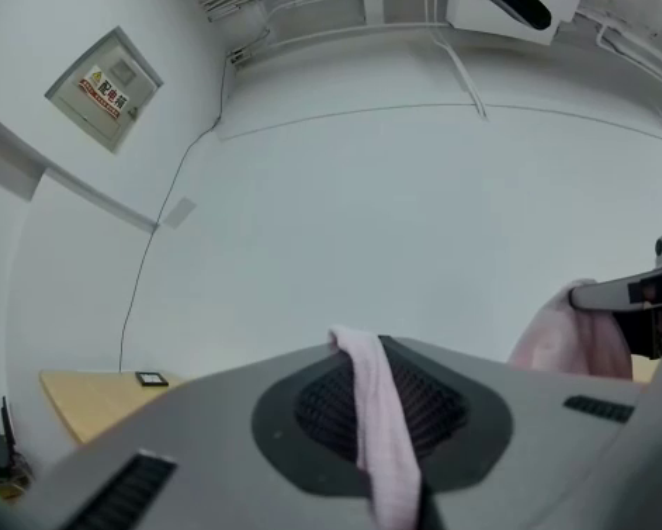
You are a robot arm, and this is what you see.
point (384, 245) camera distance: 77 cm.
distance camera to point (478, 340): 60 cm.
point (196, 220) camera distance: 108 cm.
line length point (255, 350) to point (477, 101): 162 cm.
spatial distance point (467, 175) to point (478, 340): 67 cm.
